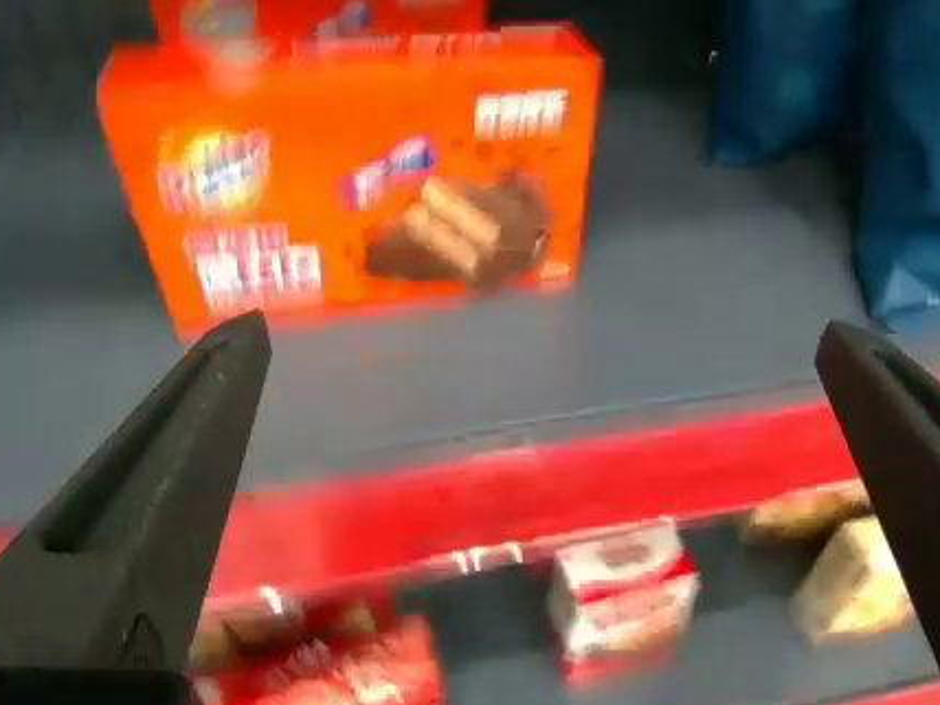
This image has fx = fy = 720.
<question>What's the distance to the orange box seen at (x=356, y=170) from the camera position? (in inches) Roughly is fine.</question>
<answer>Roughly 11 inches.</answer>
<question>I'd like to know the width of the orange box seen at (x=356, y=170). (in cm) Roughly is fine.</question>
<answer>Around 11 centimeters, I'd say.</answer>
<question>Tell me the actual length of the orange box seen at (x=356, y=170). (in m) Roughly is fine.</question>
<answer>around 0.18 meters</answer>
